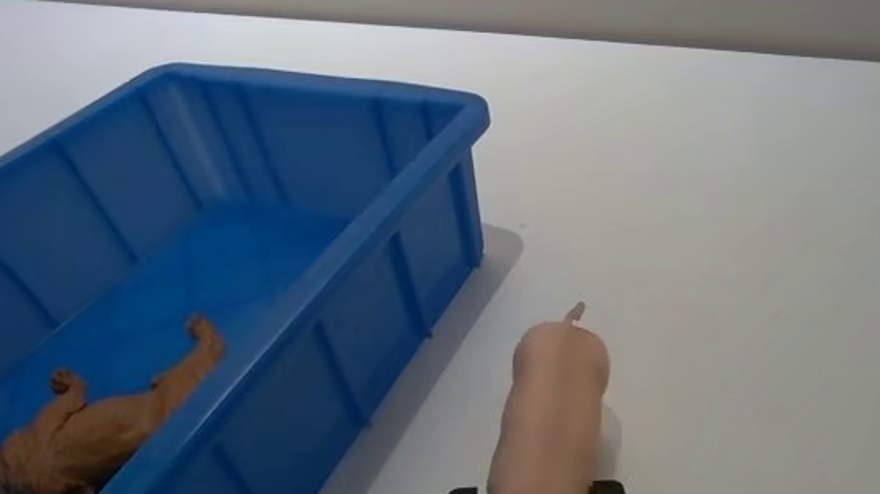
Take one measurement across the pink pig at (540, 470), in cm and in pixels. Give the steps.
Physical size ≈ 2.8 cm
Edges: (493, 463), (592, 479)
Apparent size = √((592 - 493)² + (479 - 463)²) = 100 px
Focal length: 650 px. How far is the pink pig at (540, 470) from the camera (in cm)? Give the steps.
Depth = focal length × physical size / apparent size = 650 × 2.8 / 100 = 18.2 cm
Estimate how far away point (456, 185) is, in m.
0.251
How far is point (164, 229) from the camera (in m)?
0.317
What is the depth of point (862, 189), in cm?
30.8
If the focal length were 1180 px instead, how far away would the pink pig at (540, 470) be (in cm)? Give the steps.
Depth = focal length × physical size / apparent size = 1180 × 2.8 / 100 = 33.0 cm
